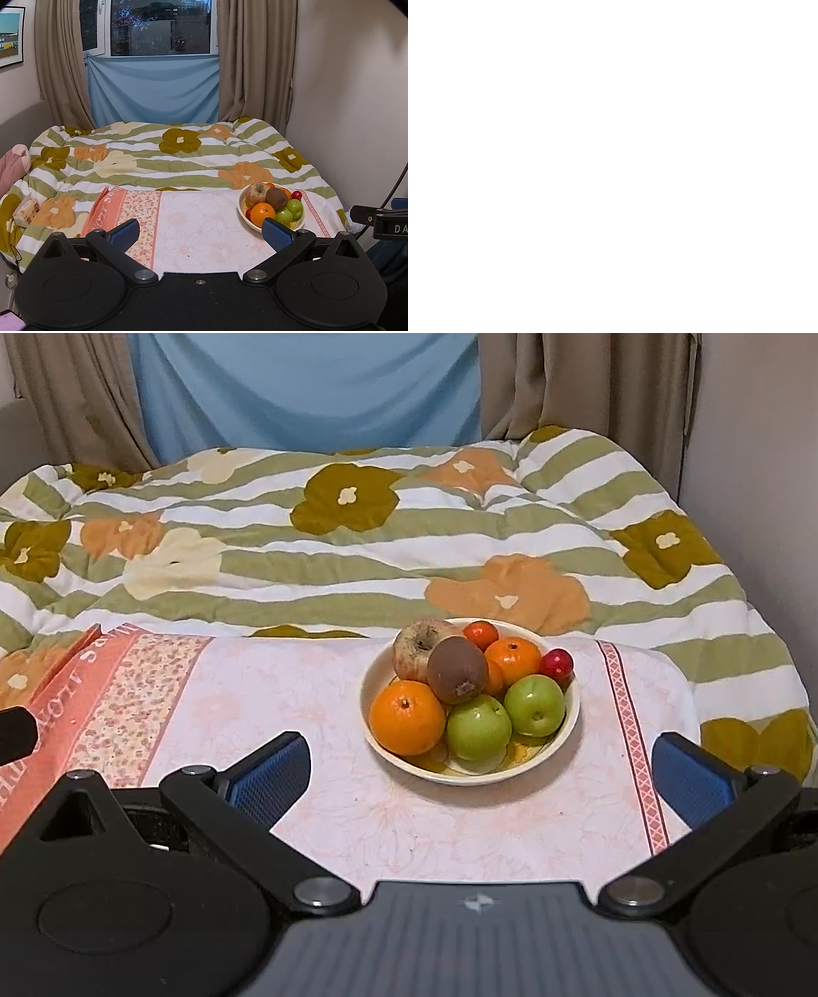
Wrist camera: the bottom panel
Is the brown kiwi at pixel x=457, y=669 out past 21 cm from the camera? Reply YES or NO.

YES

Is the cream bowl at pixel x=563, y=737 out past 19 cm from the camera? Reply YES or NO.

YES

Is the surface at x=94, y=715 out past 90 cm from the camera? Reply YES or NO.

NO

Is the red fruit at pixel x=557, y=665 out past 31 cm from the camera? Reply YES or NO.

YES

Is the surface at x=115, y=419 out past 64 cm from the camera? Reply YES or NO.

YES

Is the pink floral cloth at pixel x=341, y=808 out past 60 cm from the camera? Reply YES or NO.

NO

